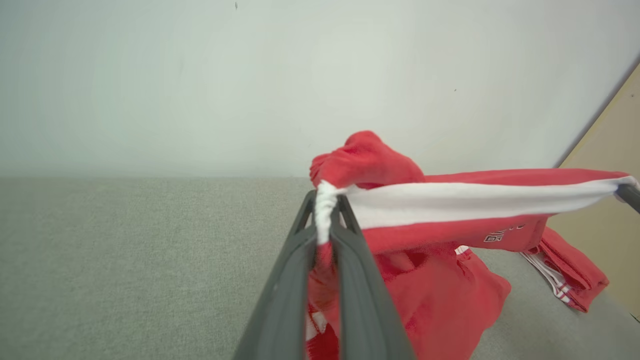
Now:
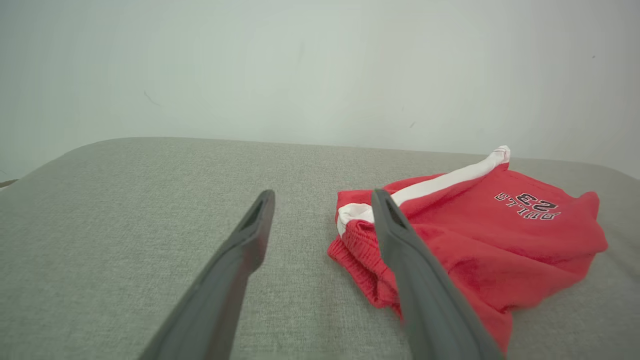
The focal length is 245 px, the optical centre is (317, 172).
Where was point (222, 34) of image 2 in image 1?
[76, 41]
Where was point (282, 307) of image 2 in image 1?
out of view
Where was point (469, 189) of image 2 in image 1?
hidden
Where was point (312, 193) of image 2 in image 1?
[188, 261]
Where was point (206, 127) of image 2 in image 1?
[60, 152]
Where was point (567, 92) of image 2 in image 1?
[432, 120]
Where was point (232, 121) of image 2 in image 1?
[96, 144]
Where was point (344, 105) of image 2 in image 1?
[238, 128]
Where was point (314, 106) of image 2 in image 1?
[203, 129]
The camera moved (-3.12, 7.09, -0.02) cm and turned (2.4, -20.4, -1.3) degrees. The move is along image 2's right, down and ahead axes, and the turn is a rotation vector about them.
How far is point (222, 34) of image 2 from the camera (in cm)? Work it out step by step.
Same point in image 1: (76, 41)
Lens distortion: too large to triangulate
Depth ≈ 43.0 cm
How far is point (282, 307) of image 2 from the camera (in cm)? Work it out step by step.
Same point in image 1: out of view, so can't triangulate
Depth ≈ 15.6 cm
